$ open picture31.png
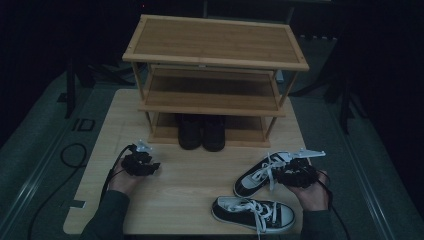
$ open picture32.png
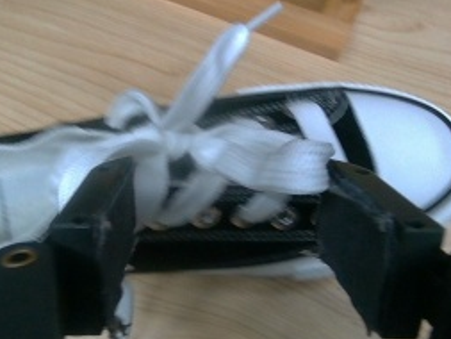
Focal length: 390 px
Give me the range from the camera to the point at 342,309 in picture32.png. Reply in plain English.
The camera depth at the point at 342,309 in picture32.png is 7.1 inches.
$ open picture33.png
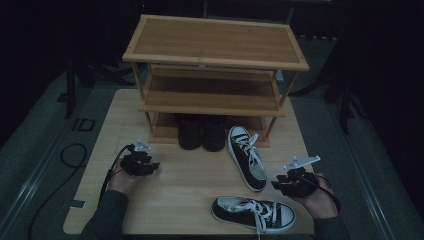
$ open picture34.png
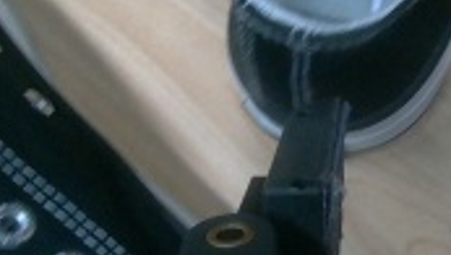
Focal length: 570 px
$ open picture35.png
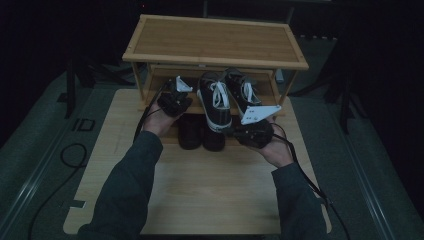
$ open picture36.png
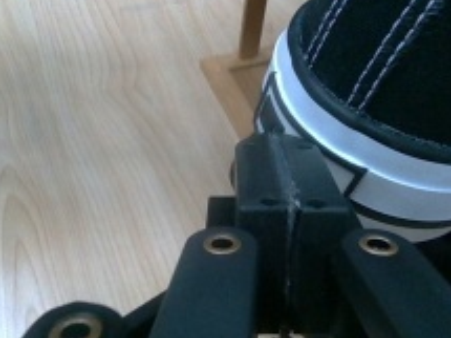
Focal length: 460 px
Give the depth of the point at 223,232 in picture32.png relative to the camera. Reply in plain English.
The camera is separated from the point at 223,232 in picture32.png by 5.0 inches.
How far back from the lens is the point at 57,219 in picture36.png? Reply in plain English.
The z-distance from the camera to the point at 57,219 in picture36.png is 13.0 inches.
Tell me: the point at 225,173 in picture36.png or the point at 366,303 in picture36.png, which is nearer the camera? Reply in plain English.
For the point at 225,173 in picture36.png versus the point at 366,303 in picture36.png, closer to the camera is the point at 366,303 in picture36.png.
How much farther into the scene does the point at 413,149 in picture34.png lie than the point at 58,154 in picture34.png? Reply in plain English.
Behind the point at 58,154 in picture34.png, at a greater camera distance, sits the point at 413,149 in picture34.png, by 1.1 inches.
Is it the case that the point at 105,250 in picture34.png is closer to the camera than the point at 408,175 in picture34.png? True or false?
True.
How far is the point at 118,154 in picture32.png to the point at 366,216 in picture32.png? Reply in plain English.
The Euclidean distance from the point at 118,154 in picture32.png to the point at 366,216 in picture32.png measures 2.5 inches.
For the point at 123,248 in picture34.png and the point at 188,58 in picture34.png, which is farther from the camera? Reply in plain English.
Comparing the point at 123,248 in picture34.png with the point at 188,58 in picture34.png, the object at greater depth is the point at 188,58 in picture34.png.
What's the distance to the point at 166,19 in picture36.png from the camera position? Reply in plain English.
The camera sees the point at 166,19 in picture36.png at a depth of 18.8 inches.
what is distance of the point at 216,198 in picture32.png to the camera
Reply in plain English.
The point at 216,198 in picture32.png lies at roughly 4.6 inches from the camera.
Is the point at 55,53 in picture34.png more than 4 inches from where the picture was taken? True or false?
True.
